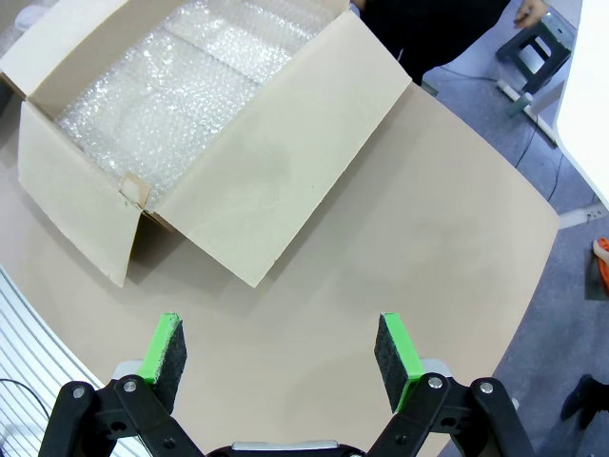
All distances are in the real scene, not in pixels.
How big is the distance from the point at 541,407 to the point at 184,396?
1785 mm

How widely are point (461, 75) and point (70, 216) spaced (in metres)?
1.896

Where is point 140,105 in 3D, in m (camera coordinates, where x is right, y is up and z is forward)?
(-0.226, 0.178, 0.410)

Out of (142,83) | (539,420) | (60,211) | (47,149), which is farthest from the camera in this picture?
(539,420)

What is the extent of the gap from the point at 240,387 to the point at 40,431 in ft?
1.591

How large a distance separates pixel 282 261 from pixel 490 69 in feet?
6.348

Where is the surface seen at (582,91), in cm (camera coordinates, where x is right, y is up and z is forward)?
(64.8, 33.5, 56.1)

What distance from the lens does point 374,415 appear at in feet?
1.248

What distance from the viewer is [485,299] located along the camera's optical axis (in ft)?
1.391

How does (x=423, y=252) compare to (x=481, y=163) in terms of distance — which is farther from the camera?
(x=481, y=163)

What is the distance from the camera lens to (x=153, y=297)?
1.239 ft

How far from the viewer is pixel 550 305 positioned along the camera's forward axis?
1405 mm

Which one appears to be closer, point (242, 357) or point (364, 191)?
point (242, 357)

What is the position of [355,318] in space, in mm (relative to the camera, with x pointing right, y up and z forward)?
(60, -99, 400)

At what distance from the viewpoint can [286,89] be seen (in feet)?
1.129

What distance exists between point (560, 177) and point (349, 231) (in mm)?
1844

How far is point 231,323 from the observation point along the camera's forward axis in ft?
1.257

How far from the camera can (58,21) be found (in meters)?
0.331

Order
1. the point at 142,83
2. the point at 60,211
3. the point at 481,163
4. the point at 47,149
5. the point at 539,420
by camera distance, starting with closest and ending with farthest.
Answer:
the point at 47,149
the point at 60,211
the point at 142,83
the point at 481,163
the point at 539,420

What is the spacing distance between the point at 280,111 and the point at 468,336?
14.45 inches

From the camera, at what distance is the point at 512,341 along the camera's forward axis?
1343 mm

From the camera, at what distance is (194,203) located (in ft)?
1.019

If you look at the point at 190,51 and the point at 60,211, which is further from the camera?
the point at 190,51
